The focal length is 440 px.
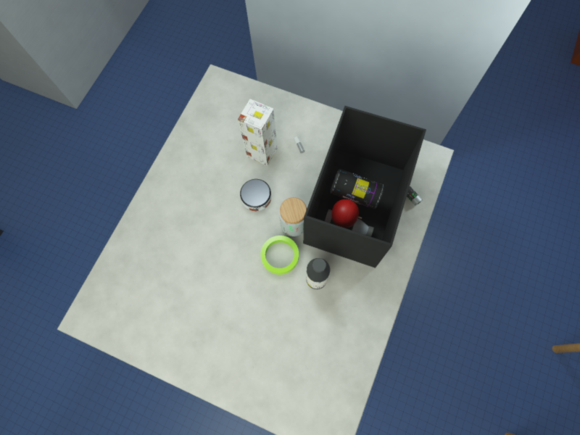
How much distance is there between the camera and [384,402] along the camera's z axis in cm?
162.9

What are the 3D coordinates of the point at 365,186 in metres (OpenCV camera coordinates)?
(0.185, -0.076, 1.077)

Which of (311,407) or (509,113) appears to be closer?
(311,407)

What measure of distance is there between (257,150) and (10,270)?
131.6 centimetres

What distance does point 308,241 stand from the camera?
1.129 meters

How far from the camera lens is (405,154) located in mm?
1152

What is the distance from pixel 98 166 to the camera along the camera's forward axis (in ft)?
6.468

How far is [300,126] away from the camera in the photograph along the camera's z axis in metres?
1.286

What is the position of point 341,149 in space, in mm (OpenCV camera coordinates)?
(147, -193, 1246)

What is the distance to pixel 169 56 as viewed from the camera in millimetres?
2157

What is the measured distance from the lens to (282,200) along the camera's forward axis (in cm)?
121.3

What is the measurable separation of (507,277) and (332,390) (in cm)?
107.2

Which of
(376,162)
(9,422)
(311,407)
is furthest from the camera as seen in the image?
(9,422)

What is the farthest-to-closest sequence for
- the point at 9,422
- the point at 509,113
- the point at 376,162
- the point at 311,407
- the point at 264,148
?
the point at 509,113
the point at 9,422
the point at 376,162
the point at 264,148
the point at 311,407

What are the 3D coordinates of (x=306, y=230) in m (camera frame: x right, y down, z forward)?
(0.039, 0.030, 1.048)

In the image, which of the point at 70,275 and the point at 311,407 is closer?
the point at 311,407

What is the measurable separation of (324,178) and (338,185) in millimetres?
44

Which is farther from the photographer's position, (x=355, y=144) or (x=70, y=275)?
(x=70, y=275)

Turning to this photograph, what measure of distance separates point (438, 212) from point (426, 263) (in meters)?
0.234

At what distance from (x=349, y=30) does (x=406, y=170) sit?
543 millimetres

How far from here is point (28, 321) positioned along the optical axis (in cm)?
175.5

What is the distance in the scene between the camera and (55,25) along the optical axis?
177.1 cm

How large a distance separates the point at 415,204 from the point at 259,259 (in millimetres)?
443
